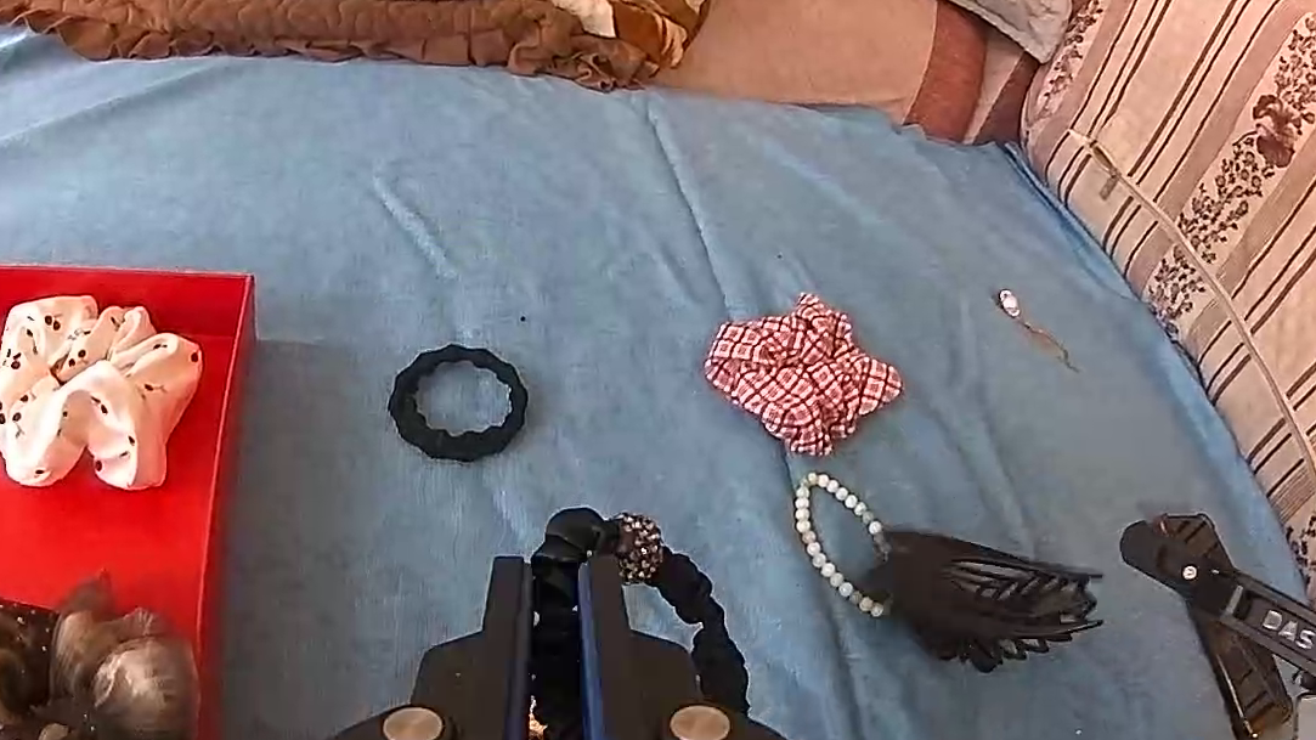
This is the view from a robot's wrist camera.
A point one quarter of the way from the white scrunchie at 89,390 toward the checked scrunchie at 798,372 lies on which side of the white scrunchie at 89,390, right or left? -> right
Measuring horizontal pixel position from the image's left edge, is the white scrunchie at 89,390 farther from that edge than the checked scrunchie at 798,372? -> no
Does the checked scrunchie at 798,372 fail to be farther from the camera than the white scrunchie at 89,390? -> no
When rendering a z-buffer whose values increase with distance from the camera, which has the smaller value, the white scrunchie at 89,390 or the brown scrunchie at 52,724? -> the brown scrunchie
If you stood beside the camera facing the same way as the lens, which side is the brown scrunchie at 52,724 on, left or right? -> left
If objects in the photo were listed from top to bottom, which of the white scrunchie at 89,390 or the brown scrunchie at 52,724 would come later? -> the brown scrunchie
